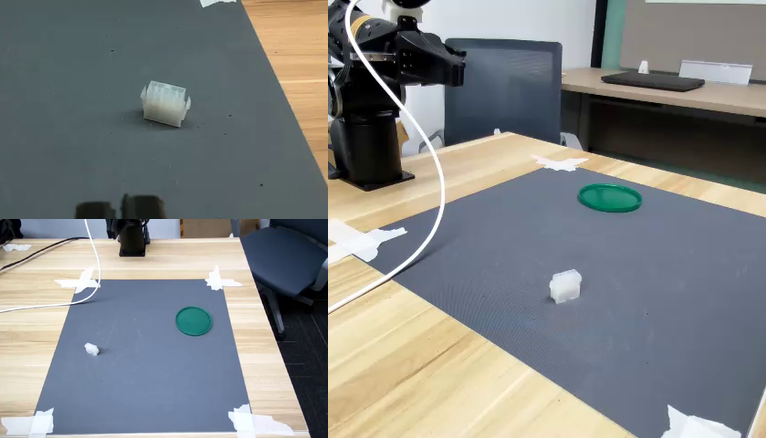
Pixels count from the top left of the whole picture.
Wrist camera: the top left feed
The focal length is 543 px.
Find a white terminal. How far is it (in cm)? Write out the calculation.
Pixel: (166, 104)
Edge pixels: (140, 97), (188, 109)
Apparent span = √((188 − 140)² + (109 − 97)²) = 49 px
Real span ≈ 3.0 cm
Depth = focal length × real span / apparent span = 543 × 3.0 / 49 = 33.2 cm
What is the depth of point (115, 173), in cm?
31.7
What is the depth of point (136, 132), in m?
0.341
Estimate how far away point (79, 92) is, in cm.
37.0
